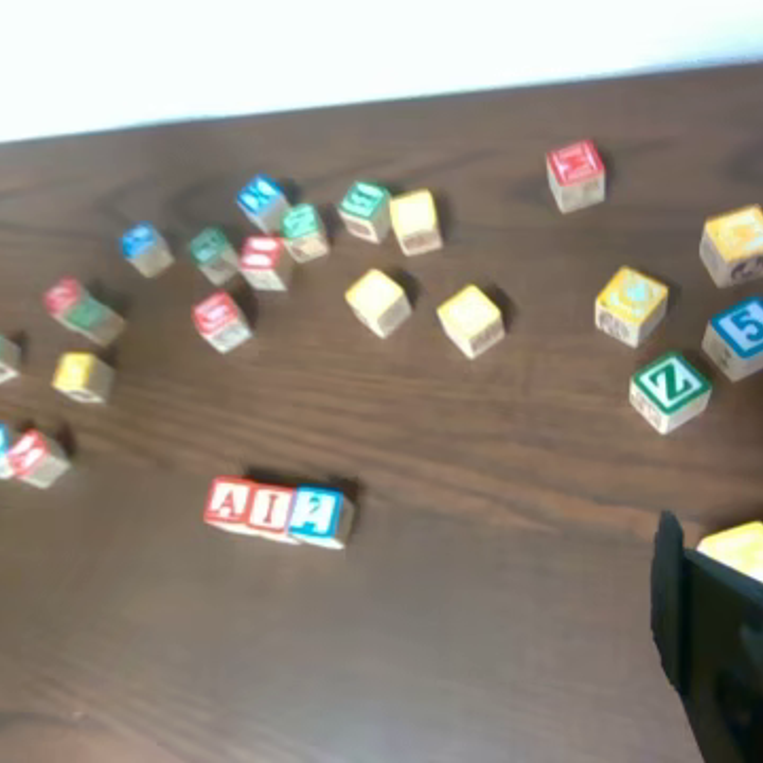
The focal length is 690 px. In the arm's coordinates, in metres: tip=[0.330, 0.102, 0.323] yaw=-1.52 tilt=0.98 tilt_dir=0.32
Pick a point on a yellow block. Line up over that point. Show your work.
Yellow block: at (742, 234)
Going straight down, the gripper lands at: (512, 724)
Offset right in the image ≈ 0.170 m
Offset up in the image ≈ 0.255 m
Image right, in the arm's axes = (cos(yaw), sin(yaw)) = (cos(-1.52), sin(-1.52)) = (0.051, -0.999)
Image up, in the arm's axes = (-sin(yaw), cos(yaw)) = (0.999, 0.051)
Move = offset right · image right + offset up · image up = 0.170 · (0.051, -0.999) + 0.255 · (0.999, 0.051) = (0.263, -0.157) m
Target = tip + move = (0.330, 0.102) + (0.263, -0.157) = (0.593, -0.055) m
Distance to move = √(0.263² + (-0.157)²) = 0.306 m
Lined up already (within 0.02 m)? 0.306 ≥ 0.02, so no
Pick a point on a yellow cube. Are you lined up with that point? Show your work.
Yellow cube: at (469, 314)
Going straight down, the gripper lands at: (512, 724)
Offset right in the image ≈ 0.009 m (as if seen from straight overhead; perspective puts the point's pixel left of the landing spot)
Offset up in the image ≈ 0.236 m
Image right, in the arm's axes = (cos(yaw), sin(yaw)) = (cos(-1.52), sin(-1.52)) = (0.051, -0.999)
Image up, in the arm's axes = (-sin(yaw), cos(yaw)) = (0.999, 0.051)
Move = offset right · image right + offset up · image up = 0.009 · (0.051, -0.999) + 0.236 · (0.999, 0.051) = (0.236, 0.003) m
Target = tip + move = (0.330, 0.102) + (0.236, 0.003) = (0.566, 0.105) m
Distance to move = √(0.236² + 0.003²) = 0.236 m
Lined up (within 0.02 m)? 0.236 ≥ 0.02, so no
